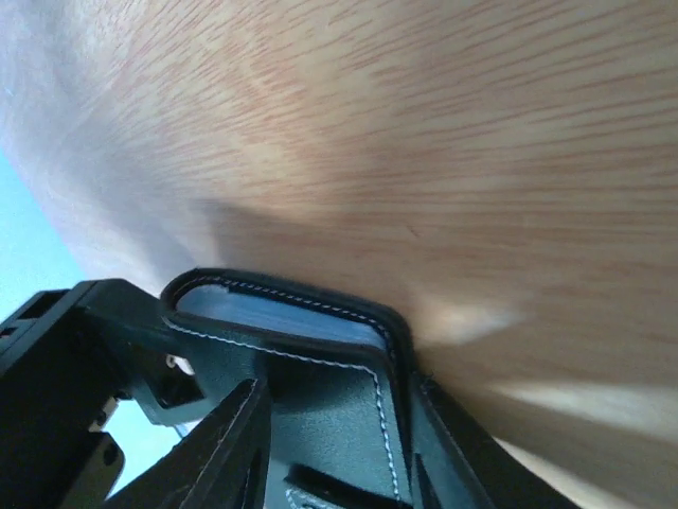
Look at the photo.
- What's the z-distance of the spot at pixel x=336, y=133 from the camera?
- Roughly 7 cm.
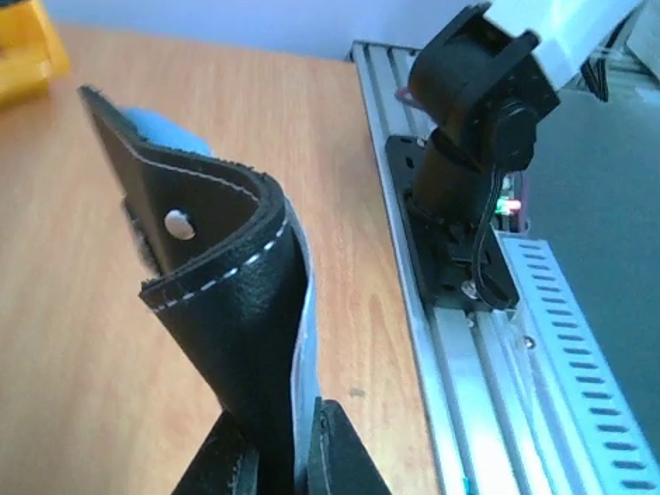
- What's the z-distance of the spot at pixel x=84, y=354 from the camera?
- Roughly 30 cm.
